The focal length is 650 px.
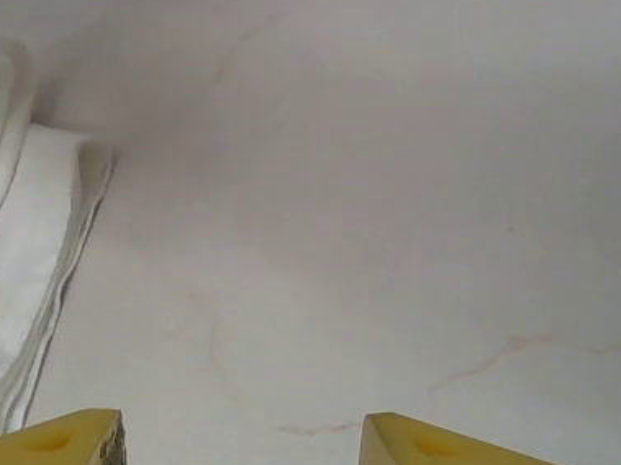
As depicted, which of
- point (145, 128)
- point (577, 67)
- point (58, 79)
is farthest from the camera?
point (58, 79)

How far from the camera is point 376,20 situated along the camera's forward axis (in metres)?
0.246

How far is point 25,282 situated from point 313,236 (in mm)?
149

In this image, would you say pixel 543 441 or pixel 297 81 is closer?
pixel 543 441

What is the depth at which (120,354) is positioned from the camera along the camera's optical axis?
0.849 ft

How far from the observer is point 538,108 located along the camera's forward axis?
0.208 meters

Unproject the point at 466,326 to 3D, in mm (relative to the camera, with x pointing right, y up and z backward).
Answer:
(46, -28, -200)

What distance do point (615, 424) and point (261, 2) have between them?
20.5 cm

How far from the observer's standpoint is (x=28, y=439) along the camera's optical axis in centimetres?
7.7

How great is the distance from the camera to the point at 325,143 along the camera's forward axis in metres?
0.241

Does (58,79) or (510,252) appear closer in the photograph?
(510,252)

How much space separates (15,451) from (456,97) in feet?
0.605

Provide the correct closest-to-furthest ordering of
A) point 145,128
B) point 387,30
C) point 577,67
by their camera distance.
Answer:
1. point 577,67
2. point 387,30
3. point 145,128

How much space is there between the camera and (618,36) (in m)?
0.203

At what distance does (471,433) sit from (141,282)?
14.1 cm

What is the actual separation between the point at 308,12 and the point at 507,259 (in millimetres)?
130

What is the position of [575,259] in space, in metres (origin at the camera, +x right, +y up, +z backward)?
(0.074, -0.007, -0.191)

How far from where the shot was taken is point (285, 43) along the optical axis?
0.263 meters

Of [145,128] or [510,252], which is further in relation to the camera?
[145,128]

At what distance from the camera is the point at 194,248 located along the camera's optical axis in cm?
25.6

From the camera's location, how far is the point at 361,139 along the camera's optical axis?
9.23 inches

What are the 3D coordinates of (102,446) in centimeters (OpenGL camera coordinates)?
(-2.6, -2.7, -8.0)

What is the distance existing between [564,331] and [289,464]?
0.095 meters
